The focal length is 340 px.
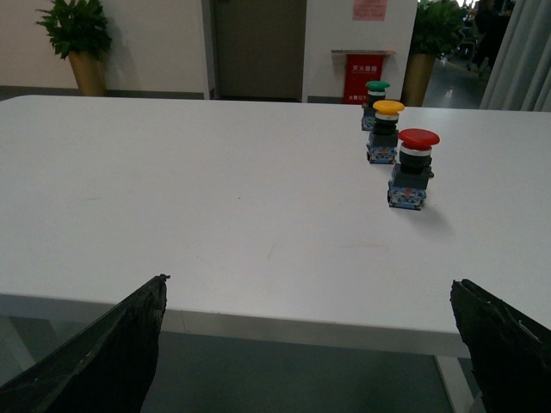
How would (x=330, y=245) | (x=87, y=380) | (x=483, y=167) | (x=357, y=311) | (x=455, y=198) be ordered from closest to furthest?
(x=87, y=380) < (x=357, y=311) < (x=330, y=245) < (x=455, y=198) < (x=483, y=167)

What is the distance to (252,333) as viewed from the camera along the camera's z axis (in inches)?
9.54

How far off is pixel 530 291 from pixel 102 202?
0.403 meters

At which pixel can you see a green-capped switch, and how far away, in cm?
[377, 87], 54.4 cm

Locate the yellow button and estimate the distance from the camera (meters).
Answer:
(386, 131), 0.435 meters

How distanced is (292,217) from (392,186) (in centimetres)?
10.6

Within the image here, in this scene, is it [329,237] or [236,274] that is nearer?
[236,274]

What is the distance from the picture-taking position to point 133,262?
0.936 ft

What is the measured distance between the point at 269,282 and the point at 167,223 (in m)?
0.131

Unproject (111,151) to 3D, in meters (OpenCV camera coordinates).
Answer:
(-0.237, -0.086, 0.492)

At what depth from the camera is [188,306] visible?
0.244 m

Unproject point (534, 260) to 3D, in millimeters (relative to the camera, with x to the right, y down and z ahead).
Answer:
(220, 42, 289)

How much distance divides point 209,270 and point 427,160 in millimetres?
227

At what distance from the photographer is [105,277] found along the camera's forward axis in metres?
0.270

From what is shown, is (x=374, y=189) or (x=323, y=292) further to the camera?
(x=374, y=189)

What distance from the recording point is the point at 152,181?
41.1cm

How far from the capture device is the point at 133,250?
29.9cm

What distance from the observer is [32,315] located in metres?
0.261

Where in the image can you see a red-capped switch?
(412, 169)

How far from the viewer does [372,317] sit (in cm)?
23.6

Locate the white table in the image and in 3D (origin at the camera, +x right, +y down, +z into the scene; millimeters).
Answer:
(214, 198), at (-67, -14, 378)
